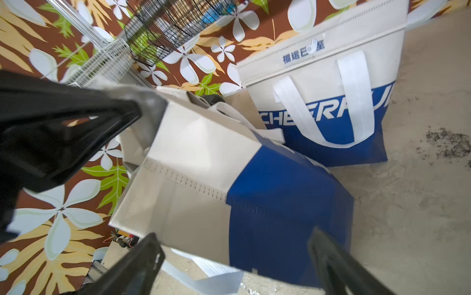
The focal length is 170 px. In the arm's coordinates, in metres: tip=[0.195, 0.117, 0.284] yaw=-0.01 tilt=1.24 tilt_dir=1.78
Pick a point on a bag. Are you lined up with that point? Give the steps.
Bag: at (254, 199)
Where the gripper would land if it went straight down: (285, 264)
Gap right in the image ≈ -0.007 m
Gap up in the image ≈ 0.044 m
Image right, in the arm's axes = (cos(yaw), sin(yaw)) = (cos(-0.01), sin(-0.01)) = (1.000, -0.010)
Image up, in the arm's axes = (-sin(yaw), cos(yaw)) = (0.010, 1.000)
Move = gap right × image right + gap up × image up = -0.007 × (1.000, -0.010) + 0.044 × (0.010, 1.000) = (-0.007, 0.044) m
New position = tip + move = (0.195, 0.117) + (-0.007, 0.044) = (0.188, 0.161) m
Distance to move = √((-0.007)² + 0.044²) = 0.045 m
Lined up (within 0.02 m)? 0.045 ≥ 0.02, so no
